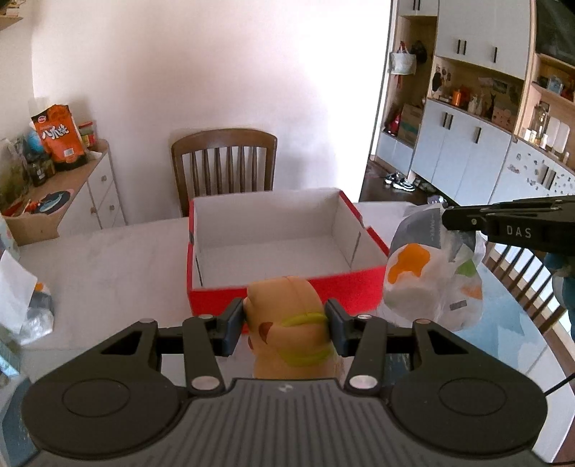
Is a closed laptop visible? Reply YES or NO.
NO
From the surface at (483, 148), how far is the red box located at (353, 290)?
about 210.1 centimeters
